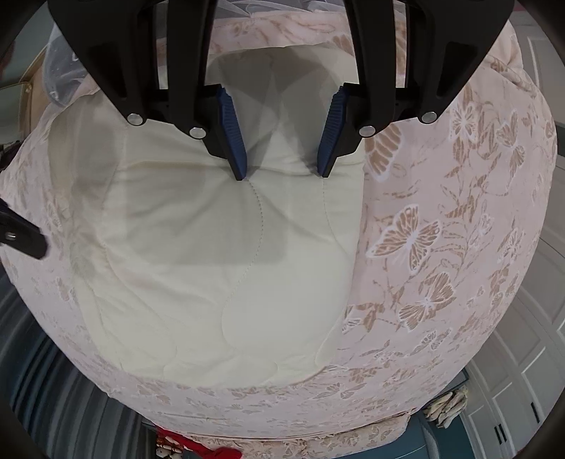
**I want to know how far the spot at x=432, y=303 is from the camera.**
32.6 centimetres

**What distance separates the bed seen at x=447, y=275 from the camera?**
29.7 centimetres

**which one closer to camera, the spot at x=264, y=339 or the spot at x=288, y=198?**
The spot at x=288, y=198

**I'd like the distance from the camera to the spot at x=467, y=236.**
26.3 centimetres

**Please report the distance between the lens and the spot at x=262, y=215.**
12.5 centimetres

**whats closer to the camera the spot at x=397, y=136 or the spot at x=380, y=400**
The spot at x=397, y=136

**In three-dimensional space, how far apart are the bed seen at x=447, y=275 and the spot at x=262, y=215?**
36.0 centimetres

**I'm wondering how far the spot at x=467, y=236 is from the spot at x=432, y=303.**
14.5 centimetres

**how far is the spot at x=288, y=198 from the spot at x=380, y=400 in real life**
88.9 centimetres

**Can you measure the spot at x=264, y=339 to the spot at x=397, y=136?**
23.1 centimetres

